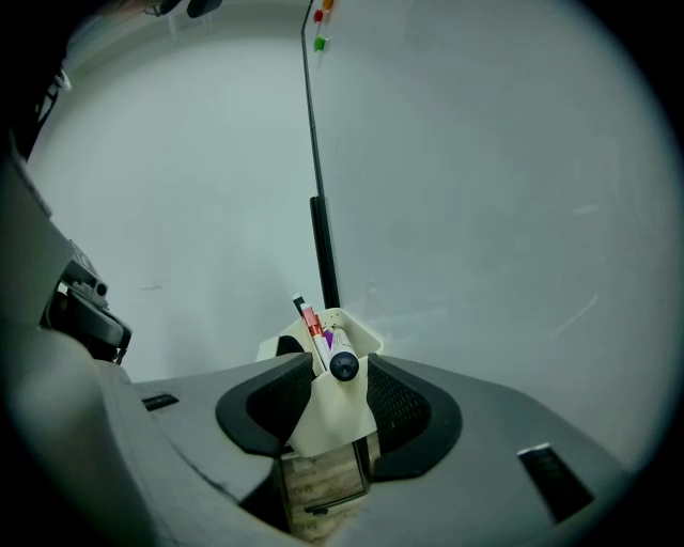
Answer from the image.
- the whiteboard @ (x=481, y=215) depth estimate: 0.043 m
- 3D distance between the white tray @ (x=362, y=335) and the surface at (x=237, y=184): 0.313 m
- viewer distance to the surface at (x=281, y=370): 0.073 m
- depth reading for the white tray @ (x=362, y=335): 0.152 m
